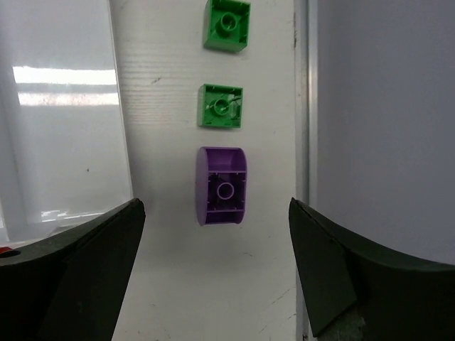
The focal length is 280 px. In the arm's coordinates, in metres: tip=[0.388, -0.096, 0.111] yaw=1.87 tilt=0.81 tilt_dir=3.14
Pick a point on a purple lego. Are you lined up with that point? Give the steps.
Purple lego: pixel (222, 166)
Spot straight below the gripper: (187, 179)
Gap right in the picture ~ 0.023 m
Gap up in the picture ~ 0.014 m
Picture right, in the arm's axes = (cos(yaw), sin(yaw)) = (cos(1.87), sin(1.87)) = (-0.295, 0.956)
Picture up, in the arm's axes = (-sin(yaw), cos(yaw)) = (-0.956, -0.295)
Move = gap right * picture right + gap up * picture up = 0.023 * (-0.295, 0.956) + 0.014 * (-0.956, -0.295) = (-0.020, 0.018) m
Target = tip + move = (0.388, -0.096) + (-0.020, 0.018) = (0.368, -0.078) m
Distance to move = sqrt((-0.020)**2 + 0.018**2) = 0.027 m
Lined up (within 0.02 m)? 0.027 >= 0.02, so no
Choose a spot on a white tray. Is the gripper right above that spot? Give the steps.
White tray: pixel (65, 168)
Spot straight below the gripper: (187, 179)
Gap right in the picture ~ -0.093 m
Gap up in the picture ~ 0.013 m
Picture right, in the arm's axes = (cos(yaw), sin(yaw)) = (cos(1.87), sin(1.87)) = (-0.295, 0.956)
Picture up, in the arm's axes = (-sin(yaw), cos(yaw)) = (-0.956, -0.295)
Move = gap right * picture right + gap up * picture up = -0.093 * (-0.295, 0.956) + 0.013 * (-0.956, -0.295) = (0.015, -0.093) m
Target = tip + move = (0.388, -0.096) + (0.015, -0.093) = (0.403, -0.189) m
Distance to move = sqrt(0.015**2 + (-0.093)**2) = 0.094 m
Lined up (within 0.02 m)? 0.094 >= 0.02, so no
